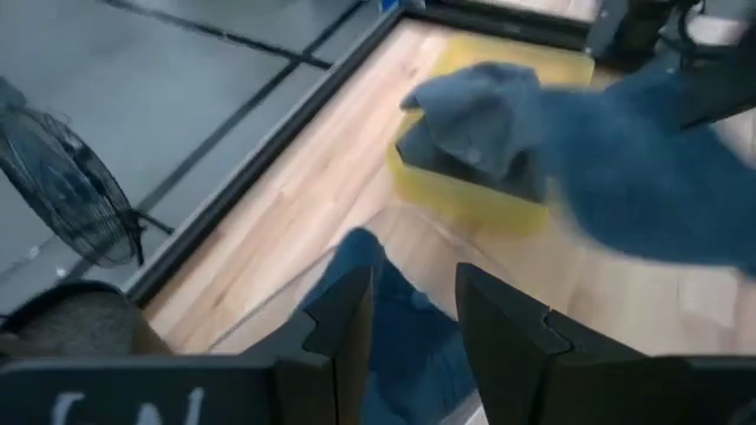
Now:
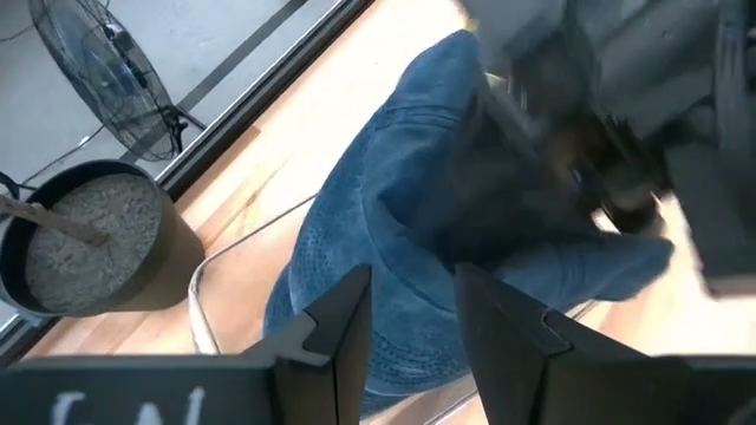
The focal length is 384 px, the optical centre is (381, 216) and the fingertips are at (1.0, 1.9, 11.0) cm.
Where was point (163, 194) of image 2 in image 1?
[133, 306]
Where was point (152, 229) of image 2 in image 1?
[124, 345]
